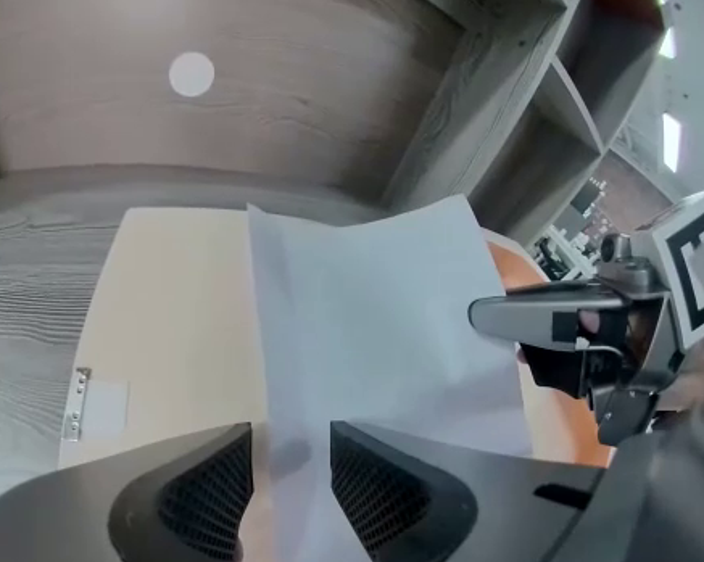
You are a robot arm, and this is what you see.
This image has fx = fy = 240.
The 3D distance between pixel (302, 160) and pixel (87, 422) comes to 35.2 cm.
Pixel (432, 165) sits 31.7 cm from the camera.
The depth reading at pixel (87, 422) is 5.9 cm.
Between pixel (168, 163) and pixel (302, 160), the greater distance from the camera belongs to pixel (302, 160).
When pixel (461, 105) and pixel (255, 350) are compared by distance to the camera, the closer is pixel (255, 350).
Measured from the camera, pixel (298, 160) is 31.3 cm away.
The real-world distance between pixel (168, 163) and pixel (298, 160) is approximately 17.3 cm.
